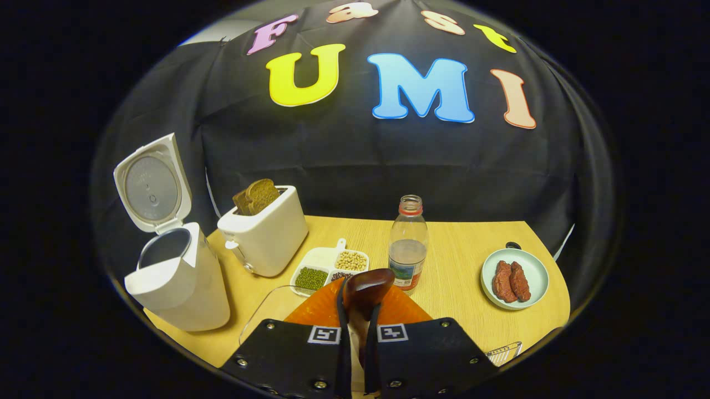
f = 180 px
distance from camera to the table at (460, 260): 35.6 centimeters
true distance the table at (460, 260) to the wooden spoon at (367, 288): 38.0 centimeters
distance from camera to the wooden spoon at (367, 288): 8.6 centimeters
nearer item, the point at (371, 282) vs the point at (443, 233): the point at (371, 282)
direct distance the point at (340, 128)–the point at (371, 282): 57.1 centimeters
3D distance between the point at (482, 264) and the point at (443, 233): 16.5 centimeters
